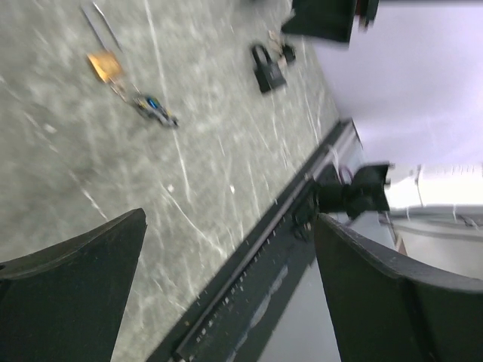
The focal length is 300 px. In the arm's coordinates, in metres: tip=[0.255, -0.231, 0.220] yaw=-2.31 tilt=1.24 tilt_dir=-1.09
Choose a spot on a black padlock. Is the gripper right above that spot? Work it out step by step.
Black padlock: pixel (269, 75)
Going straight down, the gripper lands at: (87, 230)
Offset right in the picture ≈ 0.249 m
Offset up in the picture ≈ 0.270 m
Picture right, in the arm's axes = (cos(yaw), sin(yaw)) = (cos(-2.31), sin(-2.31)) = (-0.674, -0.739)
Picture up, in the arm's axes = (-sin(yaw), cos(yaw)) = (0.739, -0.674)
Move = offset right * picture right + offset up * picture up = 0.249 * (-0.674, -0.739) + 0.270 * (0.739, -0.674) = (0.032, -0.366) m
Target = tip + move = (0.255, -0.231) + (0.032, -0.366) = (0.287, -0.597) m
Length of the move = sqrt(0.032^2 + (-0.366)^2) = 0.367 m
Lined up (within 0.02 m)? 0.367 >= 0.02, so no
